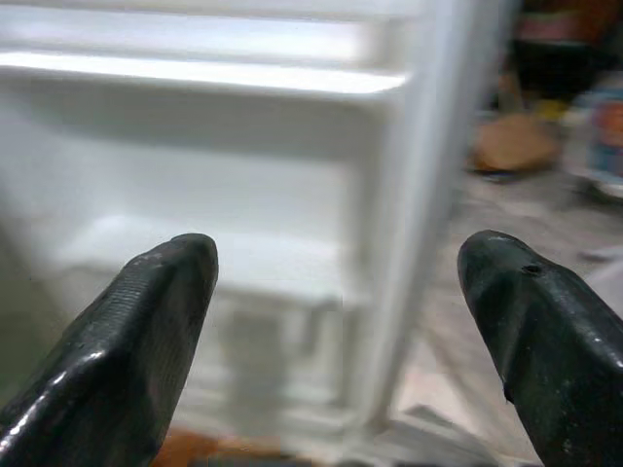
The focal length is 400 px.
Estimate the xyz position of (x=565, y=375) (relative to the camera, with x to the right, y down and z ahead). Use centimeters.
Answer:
(4.1, 2.3, 6.5)

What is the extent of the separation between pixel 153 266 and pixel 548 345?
2.94 inches

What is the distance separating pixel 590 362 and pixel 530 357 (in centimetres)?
1.4

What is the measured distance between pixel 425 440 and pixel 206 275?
3.122 feet

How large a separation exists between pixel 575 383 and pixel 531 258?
0.089 feet

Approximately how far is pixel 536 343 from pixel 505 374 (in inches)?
0.55

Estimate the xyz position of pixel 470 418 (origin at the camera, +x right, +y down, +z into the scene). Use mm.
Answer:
(359, 426, 910)

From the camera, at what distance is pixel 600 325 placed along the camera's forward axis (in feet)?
0.203

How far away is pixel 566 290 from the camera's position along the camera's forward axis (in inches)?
2.72

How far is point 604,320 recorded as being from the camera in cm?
6.3

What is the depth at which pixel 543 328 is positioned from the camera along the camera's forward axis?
69 millimetres

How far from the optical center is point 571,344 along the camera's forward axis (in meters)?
0.063

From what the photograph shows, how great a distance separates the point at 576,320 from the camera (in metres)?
0.064

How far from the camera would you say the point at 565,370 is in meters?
0.065

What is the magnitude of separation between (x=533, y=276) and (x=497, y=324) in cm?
1.4

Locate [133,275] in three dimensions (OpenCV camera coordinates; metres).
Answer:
(-0.036, 0.008, 0.079)

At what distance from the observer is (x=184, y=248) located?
84 mm

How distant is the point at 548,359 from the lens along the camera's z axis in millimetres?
68
